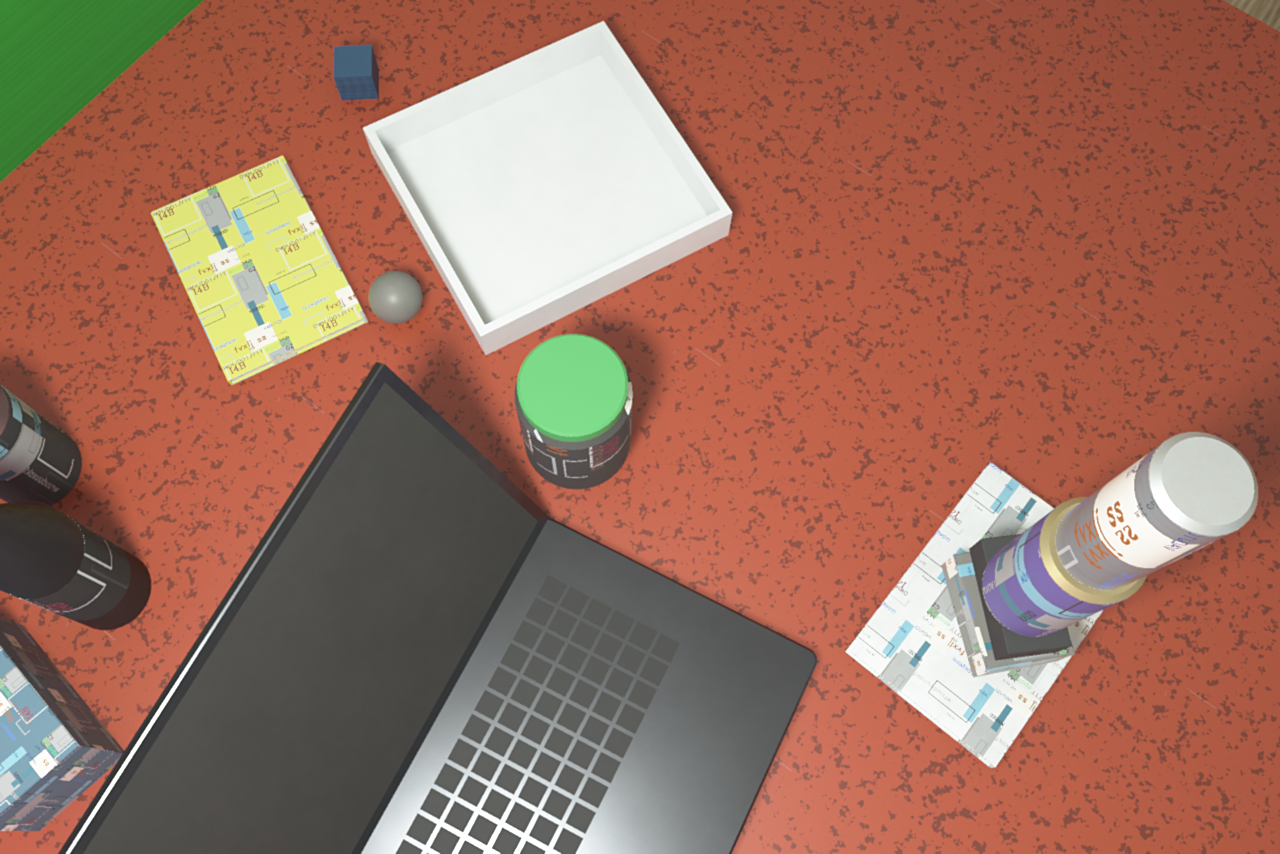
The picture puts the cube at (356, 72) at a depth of 98.0 centimeters.
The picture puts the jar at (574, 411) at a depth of 78.2 centimeters.
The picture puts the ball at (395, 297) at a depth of 89.9 centimeters.
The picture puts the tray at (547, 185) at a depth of 98.0 centimeters.
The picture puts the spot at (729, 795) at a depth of 80.1 centimeters.
